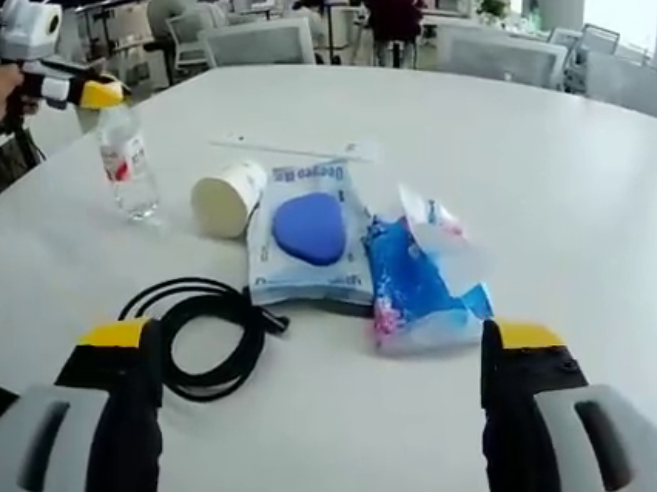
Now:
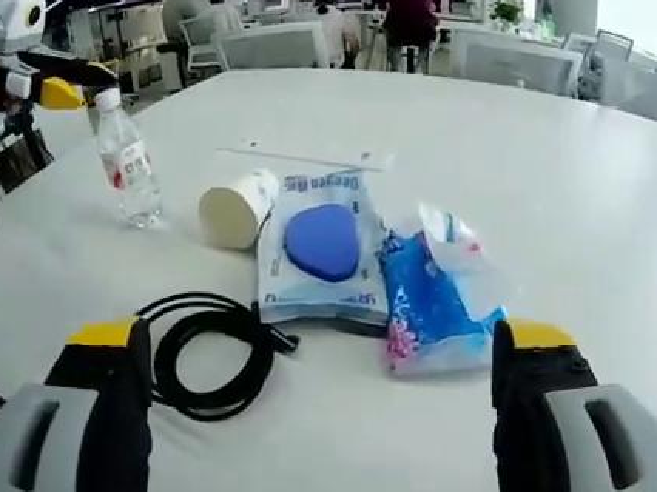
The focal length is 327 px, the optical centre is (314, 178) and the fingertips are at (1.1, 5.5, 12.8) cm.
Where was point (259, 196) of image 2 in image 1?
[248, 186]
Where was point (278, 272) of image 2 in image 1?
[267, 257]
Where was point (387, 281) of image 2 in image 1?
[372, 263]
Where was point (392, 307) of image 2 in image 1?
[377, 288]
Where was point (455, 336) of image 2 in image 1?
[437, 312]
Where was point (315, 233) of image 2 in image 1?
[302, 220]
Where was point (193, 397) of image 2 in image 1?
[188, 378]
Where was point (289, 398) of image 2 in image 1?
[280, 377]
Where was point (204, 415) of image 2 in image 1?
[198, 396]
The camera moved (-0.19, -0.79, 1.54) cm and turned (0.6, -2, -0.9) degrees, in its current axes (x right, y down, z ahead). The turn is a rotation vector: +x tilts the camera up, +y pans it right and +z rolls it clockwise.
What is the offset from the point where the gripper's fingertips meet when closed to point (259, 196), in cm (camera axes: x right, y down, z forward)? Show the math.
Match in image 1: (248, 186)
Lens distortion: small
With the camera's turn undone = (248, 186) rotated by (-0.6, 2, 0.9) degrees = (260, 188)
Parallax in y = 188 - 196 = -8 px, too small to triangulate
Estimated depth: about 34.3 cm
Right of the camera = (x - centre x) * depth / focal length = (259 - 314) * 34.3 / 327 = -5.8 cm
Down from the camera = (y - centre y) * depth / focal length = (196 - 178) * 34.3 / 327 = 1.9 cm
Offset = (right, down, depth) - fingertips = (-5.8, 1.9, 34.3) - (1.1, 5.5, 12.8) = (-6.9, -3.6, 21.5) cm
If I closed now, would that point be between the fingertips? no
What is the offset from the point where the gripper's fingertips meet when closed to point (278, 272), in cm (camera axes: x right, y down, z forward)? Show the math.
Match in image 1: (267, 257)
Lens distortion: too large to triangulate
Estimated depth: about 29.0 cm
Right of the camera: about -3.3 cm
Down from the camera: about 8.6 cm
Offset = (right, down, depth) - fingertips = (-3.3, 8.6, 29.0) - (1.1, 5.5, 12.8) = (-4.4, 3.1, 16.2) cm
If I closed now, would that point be between the fingertips? no
